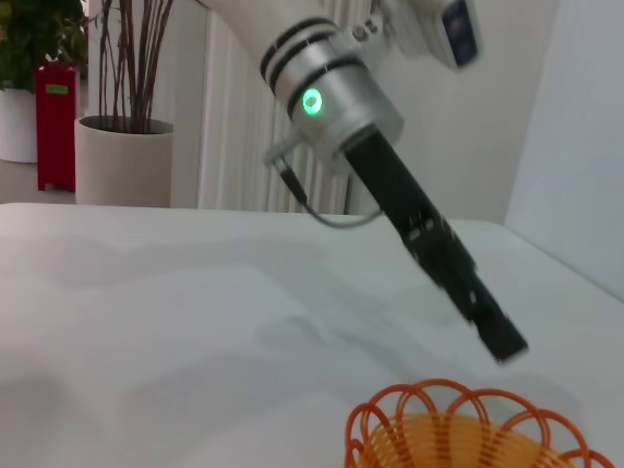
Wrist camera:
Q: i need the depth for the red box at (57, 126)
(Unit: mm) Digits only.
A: 3170
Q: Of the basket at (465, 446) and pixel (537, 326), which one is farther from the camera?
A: pixel (537, 326)
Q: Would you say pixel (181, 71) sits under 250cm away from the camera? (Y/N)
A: Y
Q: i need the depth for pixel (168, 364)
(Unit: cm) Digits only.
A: 43.4
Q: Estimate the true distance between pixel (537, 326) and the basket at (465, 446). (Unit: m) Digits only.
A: 0.243
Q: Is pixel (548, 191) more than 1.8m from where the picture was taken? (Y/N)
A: N
